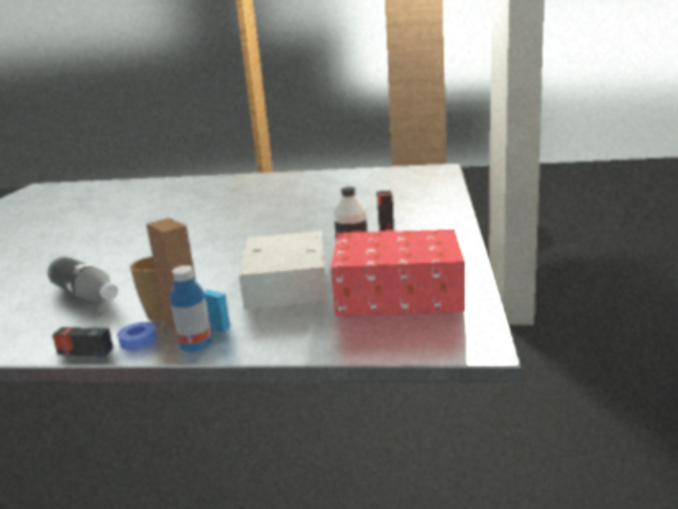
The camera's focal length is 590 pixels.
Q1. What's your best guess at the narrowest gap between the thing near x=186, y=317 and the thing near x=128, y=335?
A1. about 2 inches

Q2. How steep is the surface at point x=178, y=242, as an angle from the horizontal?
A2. about 90°

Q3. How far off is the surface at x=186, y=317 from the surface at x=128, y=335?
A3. about 5 inches

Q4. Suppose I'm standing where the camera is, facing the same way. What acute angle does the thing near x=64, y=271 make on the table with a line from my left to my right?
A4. about 40°

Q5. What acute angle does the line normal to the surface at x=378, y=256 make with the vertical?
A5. about 1°

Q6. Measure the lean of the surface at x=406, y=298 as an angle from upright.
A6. about 0°

